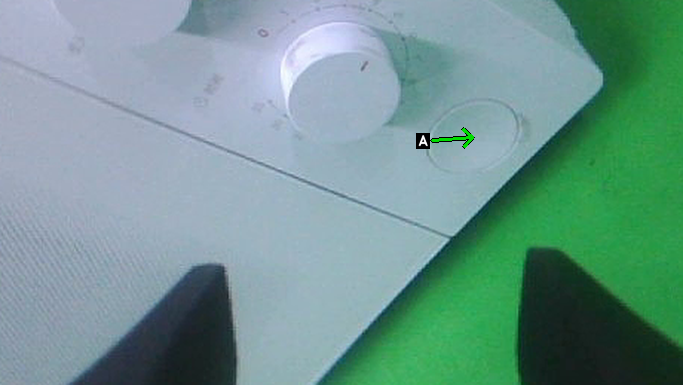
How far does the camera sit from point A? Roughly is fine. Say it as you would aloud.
Twenty-seven centimetres.
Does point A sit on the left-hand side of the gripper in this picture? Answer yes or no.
No.
